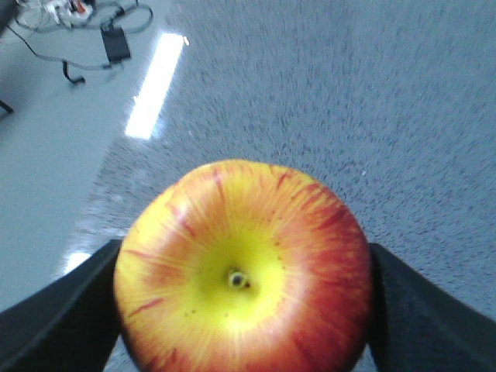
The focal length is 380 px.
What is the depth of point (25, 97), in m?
1.64
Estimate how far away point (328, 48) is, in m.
0.50
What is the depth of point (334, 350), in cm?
9.1
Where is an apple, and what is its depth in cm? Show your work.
Position in the image: (243, 270)
Endpoints: (116, 265), (370, 265)
Span in pixels = 370 - 116 = 254 px
True span ~ 6.8 cm
Distance = focal length * true span / span in pixels = 380 * 6.8 / 254 = 10.2 cm
